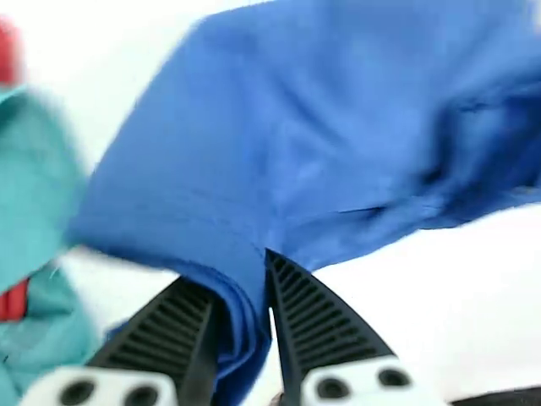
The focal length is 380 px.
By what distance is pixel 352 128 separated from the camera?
0.647 feet

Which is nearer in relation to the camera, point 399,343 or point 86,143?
point 86,143

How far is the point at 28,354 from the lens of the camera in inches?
8.47

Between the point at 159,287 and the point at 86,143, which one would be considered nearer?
the point at 86,143

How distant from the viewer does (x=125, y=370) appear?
7.7cm

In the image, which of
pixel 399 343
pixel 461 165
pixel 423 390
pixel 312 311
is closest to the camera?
pixel 423 390

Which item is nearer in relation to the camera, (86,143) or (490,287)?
(86,143)

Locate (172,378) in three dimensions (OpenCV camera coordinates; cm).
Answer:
(-2.0, 3.5, 7.8)

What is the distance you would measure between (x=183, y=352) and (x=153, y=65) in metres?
0.144

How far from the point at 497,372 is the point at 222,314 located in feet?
0.841

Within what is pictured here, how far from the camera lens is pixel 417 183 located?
0.693 ft

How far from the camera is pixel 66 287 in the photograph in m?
0.230

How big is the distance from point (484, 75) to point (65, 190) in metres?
0.224

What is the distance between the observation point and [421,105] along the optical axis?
19.9cm

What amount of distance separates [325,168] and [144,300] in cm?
14.1

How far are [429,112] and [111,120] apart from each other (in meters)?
0.164

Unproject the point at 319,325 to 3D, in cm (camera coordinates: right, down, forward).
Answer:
(1.2, 2.9, 9.1)

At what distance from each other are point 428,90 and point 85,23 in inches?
6.64

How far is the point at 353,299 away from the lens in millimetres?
244

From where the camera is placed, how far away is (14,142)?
18.8 cm

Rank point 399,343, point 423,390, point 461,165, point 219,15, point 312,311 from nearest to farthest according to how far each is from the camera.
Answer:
point 423,390 < point 312,311 < point 219,15 < point 461,165 < point 399,343

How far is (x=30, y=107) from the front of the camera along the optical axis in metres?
0.183

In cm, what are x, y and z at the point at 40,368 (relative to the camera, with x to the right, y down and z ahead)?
(-13.4, 9.7, 22.4)
